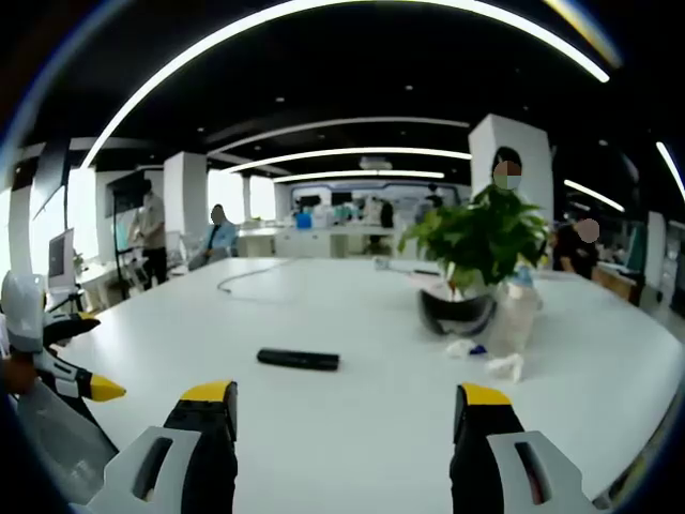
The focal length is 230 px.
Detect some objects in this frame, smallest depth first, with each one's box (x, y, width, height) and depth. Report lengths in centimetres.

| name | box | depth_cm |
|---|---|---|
| crumpled white tissue | [486, 353, 38, 29] | 27.9 |
| clear plastic bottle | [485, 266, 54, 92] | 29.1 |
| crumpled white tissue | [445, 338, 31, 21] | 36.5 |
| green potted plant | [398, 184, 149, 148] | 41.3 |
| blue container | [295, 212, 18, 17] | 349.2 |
| ceiling projector | [360, 156, 33, 14] | 482.6 |
| computer monitor | [299, 195, 22, 13] | 497.8 |
| computer monitor | [332, 192, 21, 14] | 508.3 |

